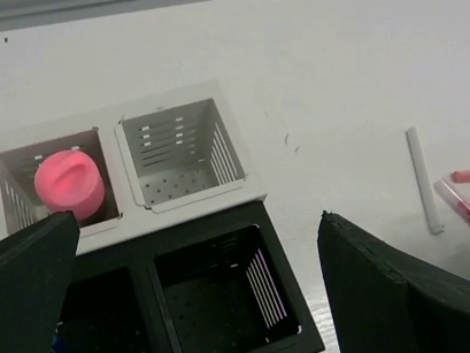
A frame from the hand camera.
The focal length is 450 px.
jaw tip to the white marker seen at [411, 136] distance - 42.9 centimetres
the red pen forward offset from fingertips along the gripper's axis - 20.2 centimetres
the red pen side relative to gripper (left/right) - right
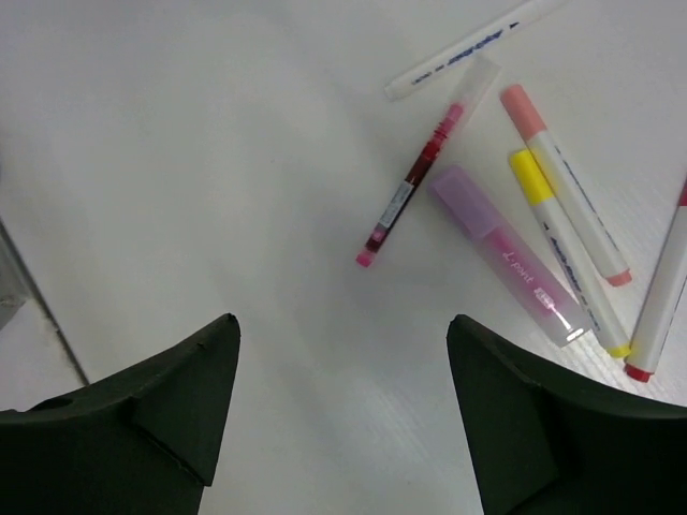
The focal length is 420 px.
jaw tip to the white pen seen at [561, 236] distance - 14.5 centimetres
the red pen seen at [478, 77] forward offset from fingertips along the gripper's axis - 16.0 centimetres
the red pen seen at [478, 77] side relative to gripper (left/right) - right
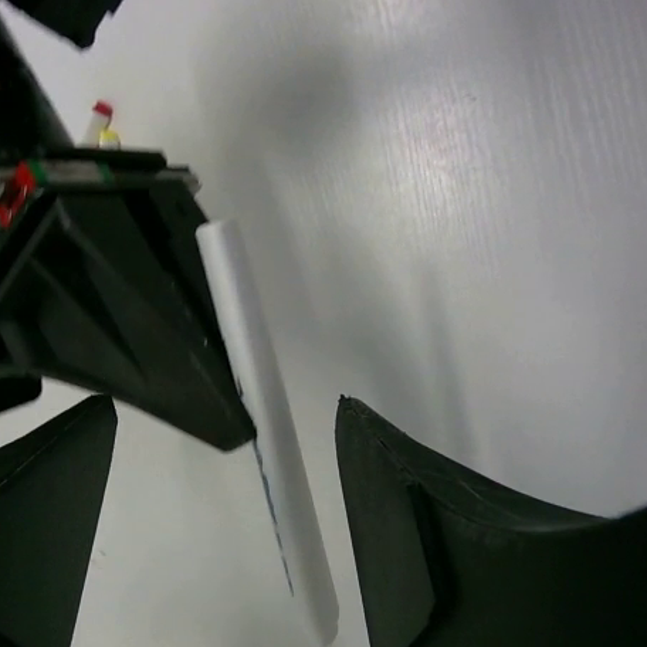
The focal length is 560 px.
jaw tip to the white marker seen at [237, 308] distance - 2.8 centimetres
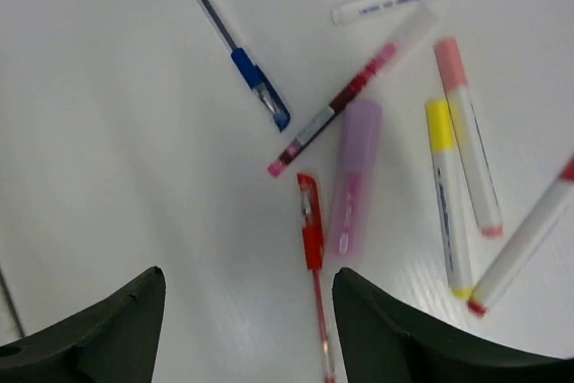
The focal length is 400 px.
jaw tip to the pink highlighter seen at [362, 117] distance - 14.9 centimetres
